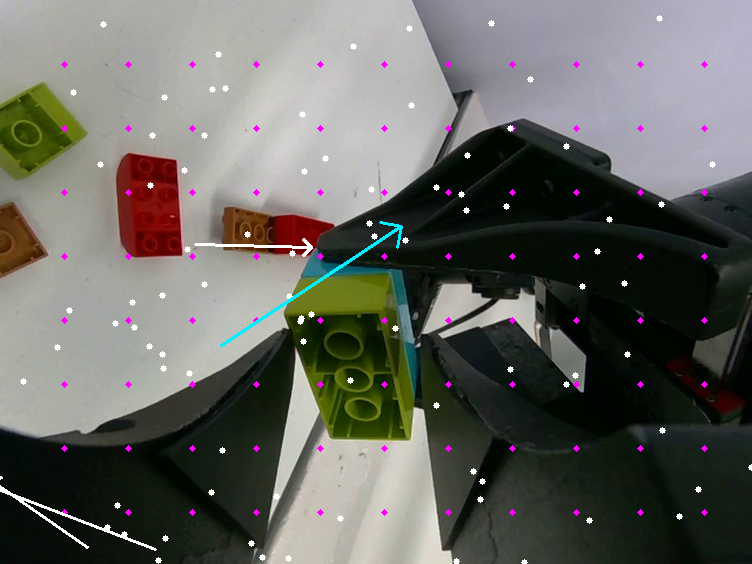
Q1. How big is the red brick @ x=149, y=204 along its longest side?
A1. 6.2 cm

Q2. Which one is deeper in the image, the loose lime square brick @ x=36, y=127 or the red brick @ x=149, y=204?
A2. The red brick

